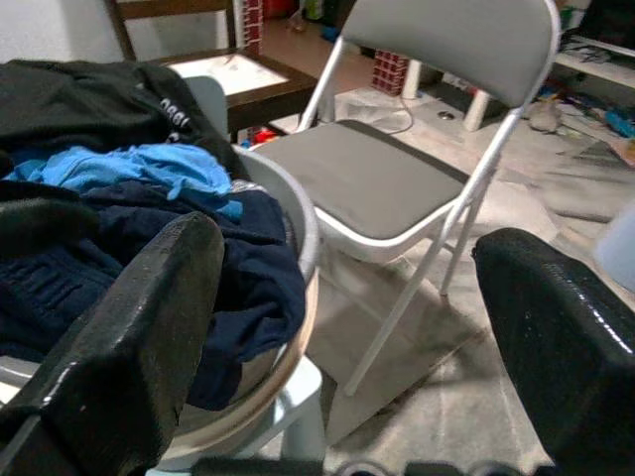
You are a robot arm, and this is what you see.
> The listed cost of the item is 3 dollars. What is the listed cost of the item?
3 dollars
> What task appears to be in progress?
Handling laundry
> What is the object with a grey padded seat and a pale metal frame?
It is a folding chair.
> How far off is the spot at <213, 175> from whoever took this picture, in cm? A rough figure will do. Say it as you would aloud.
forty-one centimetres
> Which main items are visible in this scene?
Chairs, clothes, a tub, gripper fingers
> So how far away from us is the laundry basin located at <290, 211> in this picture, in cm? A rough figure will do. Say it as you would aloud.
forty-five centimetres
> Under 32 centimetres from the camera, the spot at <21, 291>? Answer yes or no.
yes
